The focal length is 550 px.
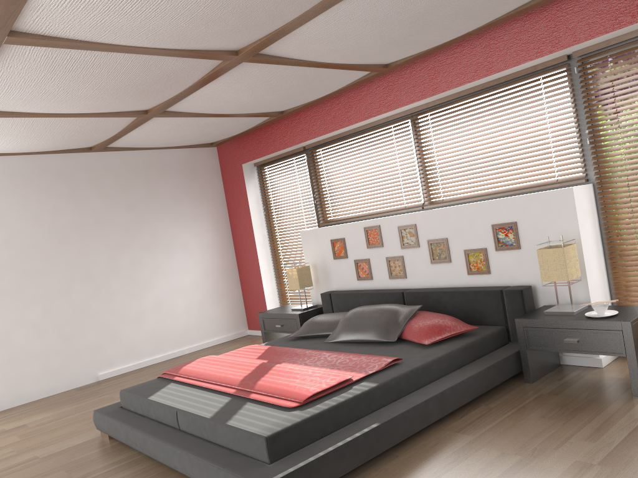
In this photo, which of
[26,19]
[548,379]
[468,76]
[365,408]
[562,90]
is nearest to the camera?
[26,19]

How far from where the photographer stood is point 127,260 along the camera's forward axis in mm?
6130

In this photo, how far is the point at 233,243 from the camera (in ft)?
23.0

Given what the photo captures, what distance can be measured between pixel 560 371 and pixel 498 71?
2.14 m

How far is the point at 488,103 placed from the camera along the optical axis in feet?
14.3

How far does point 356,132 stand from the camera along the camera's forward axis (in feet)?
17.8

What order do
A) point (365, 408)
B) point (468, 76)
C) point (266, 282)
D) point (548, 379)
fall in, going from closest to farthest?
point (365, 408) < point (548, 379) < point (468, 76) < point (266, 282)

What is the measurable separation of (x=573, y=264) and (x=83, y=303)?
4710mm

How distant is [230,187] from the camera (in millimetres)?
6880

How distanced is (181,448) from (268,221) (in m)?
4.01

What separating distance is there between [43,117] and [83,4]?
1.99 m

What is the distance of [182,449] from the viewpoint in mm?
2910

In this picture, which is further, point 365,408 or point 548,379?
point 548,379

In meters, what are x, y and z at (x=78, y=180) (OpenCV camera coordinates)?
(-2.55, -0.62, 5.87)

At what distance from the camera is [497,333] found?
3.82 meters

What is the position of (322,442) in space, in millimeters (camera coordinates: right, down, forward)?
(17, 991, 2690)

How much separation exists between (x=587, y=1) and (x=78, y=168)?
4.94 m

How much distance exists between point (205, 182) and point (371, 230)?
2687 mm

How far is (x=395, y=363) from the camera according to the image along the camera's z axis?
3.41 metres

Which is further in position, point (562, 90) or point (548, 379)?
point (562, 90)

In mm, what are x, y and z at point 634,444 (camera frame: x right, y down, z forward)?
(1445, 943, 2530)

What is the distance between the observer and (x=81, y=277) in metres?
5.80

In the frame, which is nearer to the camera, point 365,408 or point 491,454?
point 491,454
